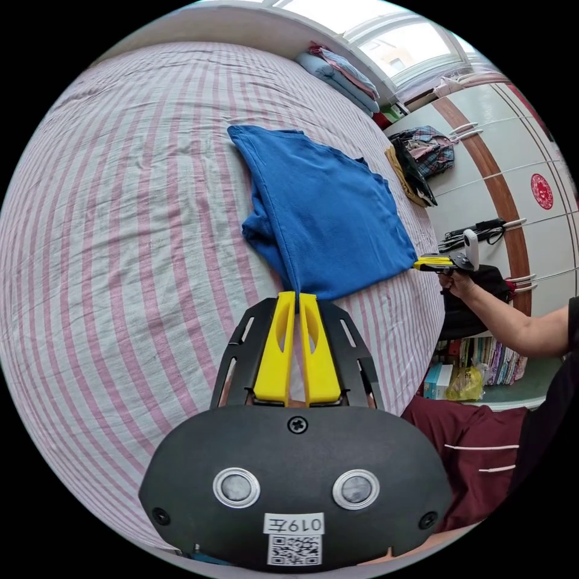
Input: Which of these two is further from the camera: pixel (417, 302), pixel (213, 158)? Tell me briefly.
Output: It would be pixel (417, 302).
Input: What's farther from the viewpoint: pixel (210, 213) or pixel (324, 240)? Tell me briefly.
Output: Farther: pixel (324, 240)
Input: Any idea how far pixel (161, 291) is from pixel (324, 240)? In inches, please. Tell me briefly.
Output: Roughly 9.7 in.
Input: For pixel (161, 291) and pixel (350, 280), whose distance to the camera is larger? Tell me briefly.
Output: Pixel (350, 280) is more distant.
Input: how about pixel (434, 284), is it farther than 10 in from the camera
Yes or no?
Output: yes
